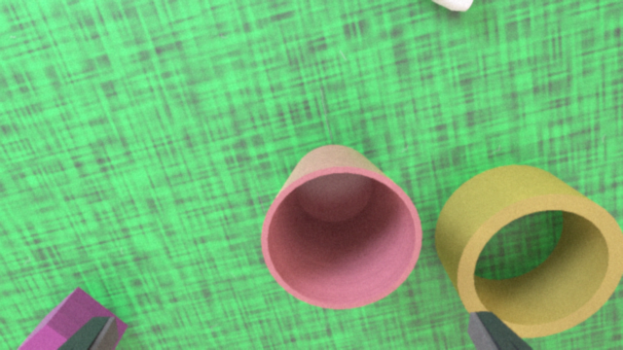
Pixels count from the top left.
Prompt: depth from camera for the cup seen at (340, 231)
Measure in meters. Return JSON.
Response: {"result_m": 0.279}

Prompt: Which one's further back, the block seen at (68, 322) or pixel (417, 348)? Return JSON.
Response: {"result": "pixel (417, 348)"}

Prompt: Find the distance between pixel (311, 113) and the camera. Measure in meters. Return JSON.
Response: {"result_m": 0.268}

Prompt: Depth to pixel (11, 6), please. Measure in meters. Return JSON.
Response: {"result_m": 0.246}

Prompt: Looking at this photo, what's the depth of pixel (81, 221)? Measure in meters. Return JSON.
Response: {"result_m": 0.292}

